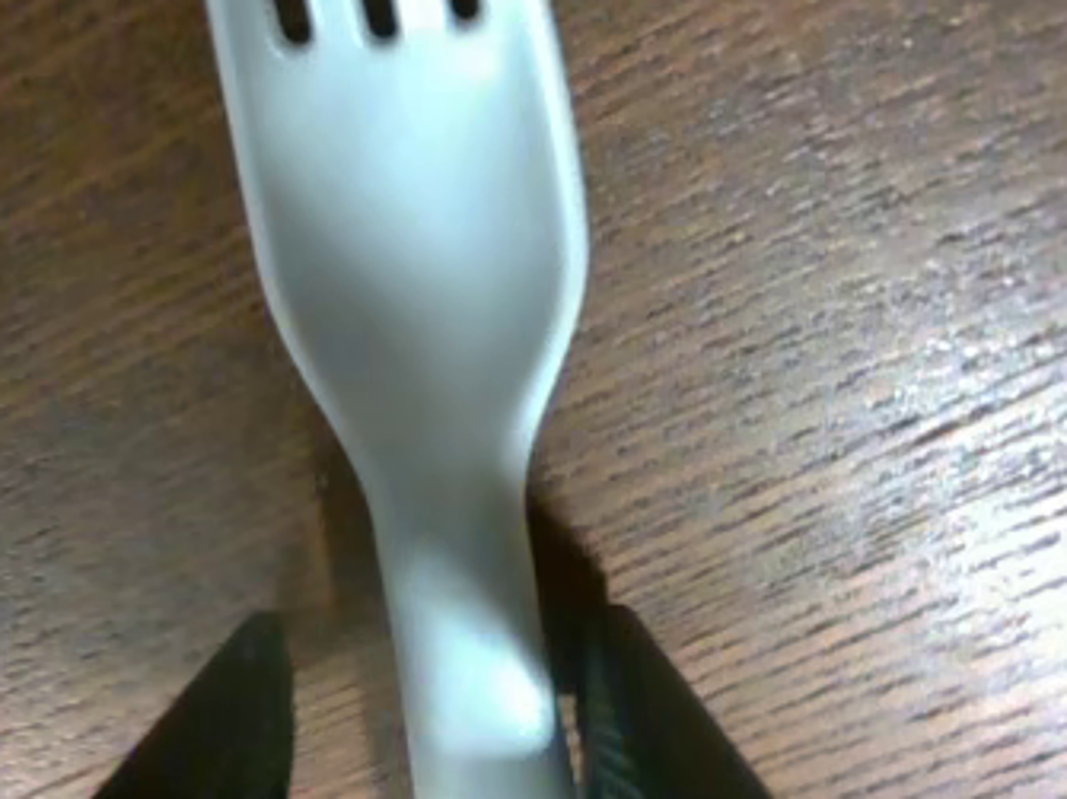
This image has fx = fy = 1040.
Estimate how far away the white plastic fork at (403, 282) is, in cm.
8.4
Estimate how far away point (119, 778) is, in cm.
6.5
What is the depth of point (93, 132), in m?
0.082
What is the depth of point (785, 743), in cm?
10.1
